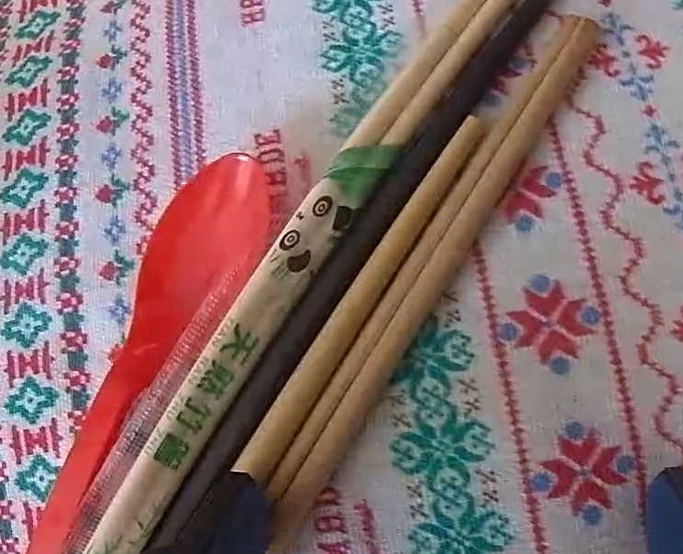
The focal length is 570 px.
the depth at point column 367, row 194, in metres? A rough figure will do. 0.13
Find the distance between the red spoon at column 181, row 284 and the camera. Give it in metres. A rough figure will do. 0.14
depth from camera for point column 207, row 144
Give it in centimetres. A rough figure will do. 15
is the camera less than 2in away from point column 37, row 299 no
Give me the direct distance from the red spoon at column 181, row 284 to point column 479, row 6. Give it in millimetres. 88
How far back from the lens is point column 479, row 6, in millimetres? 139
